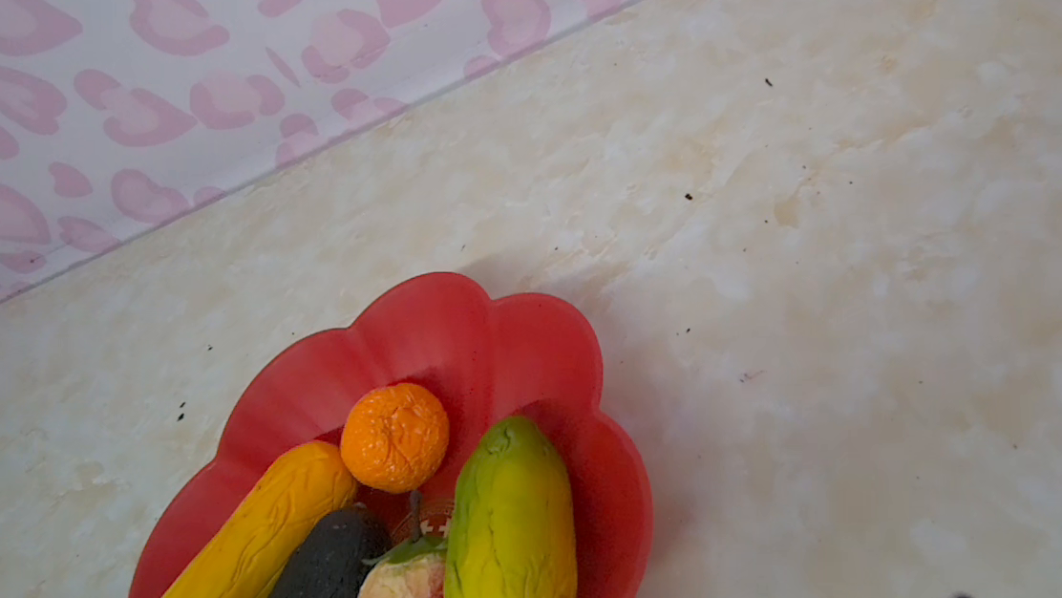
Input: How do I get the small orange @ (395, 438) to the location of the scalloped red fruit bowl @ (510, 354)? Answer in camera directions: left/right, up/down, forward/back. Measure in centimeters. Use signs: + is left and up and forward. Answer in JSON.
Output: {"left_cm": -5.3, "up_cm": 3.6, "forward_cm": 1.6}
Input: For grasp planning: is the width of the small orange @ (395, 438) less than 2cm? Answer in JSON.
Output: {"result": false}
